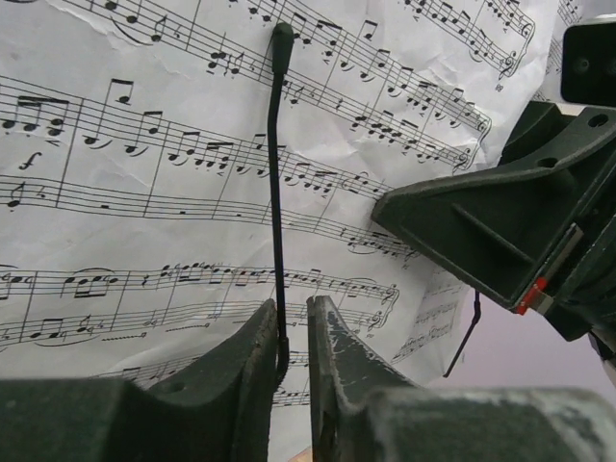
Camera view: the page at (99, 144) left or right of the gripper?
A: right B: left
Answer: B
